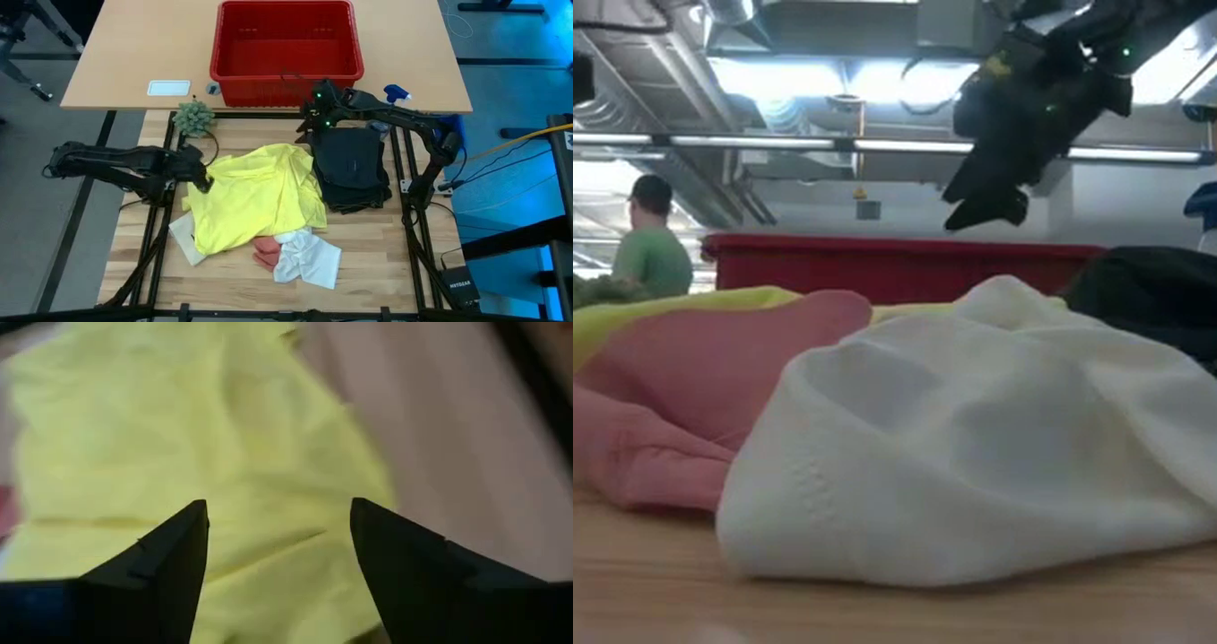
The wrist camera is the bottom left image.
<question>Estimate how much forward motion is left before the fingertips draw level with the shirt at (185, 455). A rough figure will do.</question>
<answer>8 in</answer>
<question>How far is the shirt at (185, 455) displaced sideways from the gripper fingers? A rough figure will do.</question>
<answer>3 in left</answer>
